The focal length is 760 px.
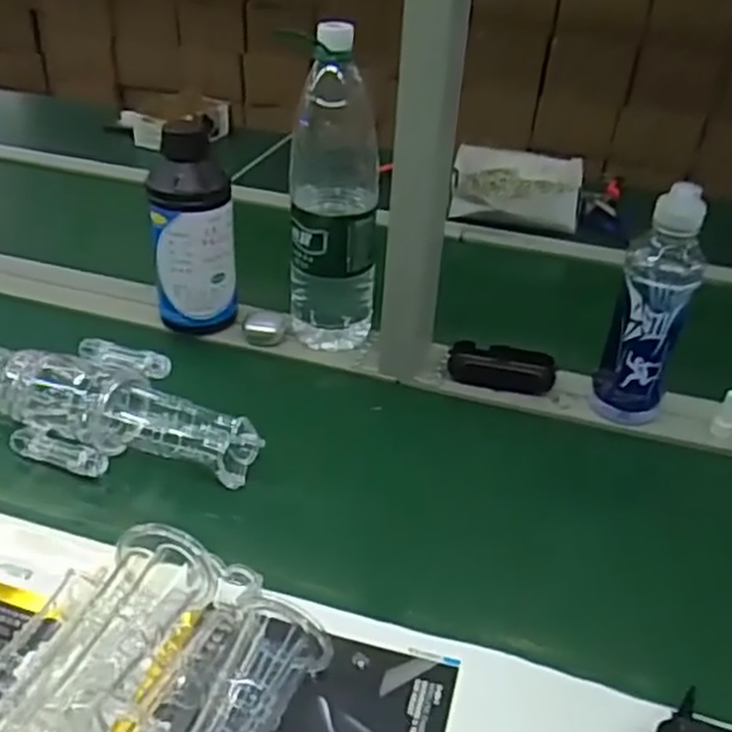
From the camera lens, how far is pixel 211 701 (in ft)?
1.465

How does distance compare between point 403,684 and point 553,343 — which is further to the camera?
point 553,343

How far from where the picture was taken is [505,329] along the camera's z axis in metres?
1.270

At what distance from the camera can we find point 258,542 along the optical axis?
933mm

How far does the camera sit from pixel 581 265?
3.634 ft

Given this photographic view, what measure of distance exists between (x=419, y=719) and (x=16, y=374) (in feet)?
1.519

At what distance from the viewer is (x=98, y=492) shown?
658 millimetres

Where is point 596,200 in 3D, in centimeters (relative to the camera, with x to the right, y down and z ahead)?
(37.8, -27.0, 124.5)

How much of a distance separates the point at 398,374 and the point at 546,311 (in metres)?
0.470

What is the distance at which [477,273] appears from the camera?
127.4 cm

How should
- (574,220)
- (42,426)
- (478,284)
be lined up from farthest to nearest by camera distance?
(478,284) → (574,220) → (42,426)

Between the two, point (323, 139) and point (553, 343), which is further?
point (553, 343)

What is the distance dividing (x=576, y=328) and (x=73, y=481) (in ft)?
2.518

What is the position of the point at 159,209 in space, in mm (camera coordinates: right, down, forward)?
(-210, -159, 772)

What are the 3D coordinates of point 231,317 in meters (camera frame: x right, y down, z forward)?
(-0.154, -0.055, 0.872)

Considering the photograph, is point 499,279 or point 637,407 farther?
point 499,279

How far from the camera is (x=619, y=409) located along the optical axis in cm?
77.7

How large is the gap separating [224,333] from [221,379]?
0.061m

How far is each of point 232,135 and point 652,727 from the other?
4.191 ft

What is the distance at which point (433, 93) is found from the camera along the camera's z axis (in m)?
0.645

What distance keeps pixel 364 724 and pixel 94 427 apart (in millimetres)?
344

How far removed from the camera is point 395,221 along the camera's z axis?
71.2 cm

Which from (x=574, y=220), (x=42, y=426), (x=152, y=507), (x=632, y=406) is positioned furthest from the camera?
(x=574, y=220)
